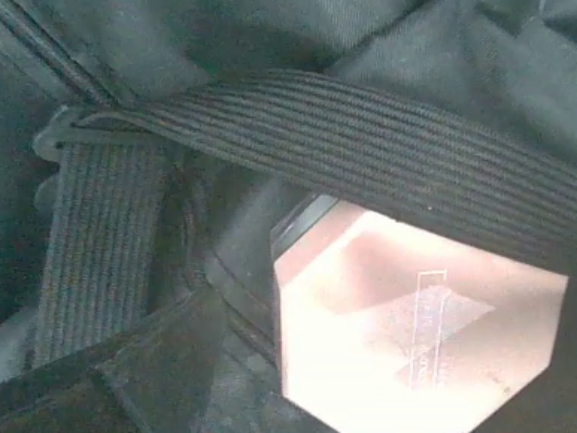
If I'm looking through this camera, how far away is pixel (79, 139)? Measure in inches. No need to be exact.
6 inches
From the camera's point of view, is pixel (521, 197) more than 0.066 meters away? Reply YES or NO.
YES
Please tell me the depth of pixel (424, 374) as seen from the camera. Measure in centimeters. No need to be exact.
14 centimeters
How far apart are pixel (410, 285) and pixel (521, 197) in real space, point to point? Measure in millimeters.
35 millimeters
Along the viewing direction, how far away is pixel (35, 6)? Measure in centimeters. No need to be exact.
15 centimeters
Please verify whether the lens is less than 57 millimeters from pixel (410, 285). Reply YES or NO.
NO
